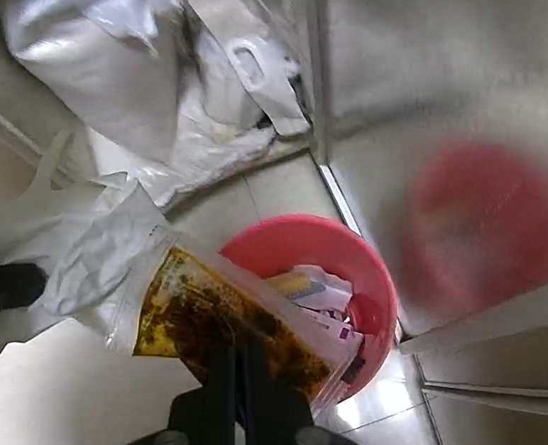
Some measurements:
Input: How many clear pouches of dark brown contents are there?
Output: There is one clear pouch with dark brown contents.
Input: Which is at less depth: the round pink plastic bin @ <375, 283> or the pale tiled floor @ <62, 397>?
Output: the round pink plastic bin
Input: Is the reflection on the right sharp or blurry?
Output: The reflection on the right is blurry.
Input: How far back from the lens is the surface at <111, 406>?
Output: 68.0 centimetres
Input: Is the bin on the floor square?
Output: No, the bin is round.
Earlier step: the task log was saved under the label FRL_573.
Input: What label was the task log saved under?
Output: The task log was saved under FRL_573.
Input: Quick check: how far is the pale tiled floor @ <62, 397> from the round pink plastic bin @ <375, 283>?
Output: 61.0 centimetres
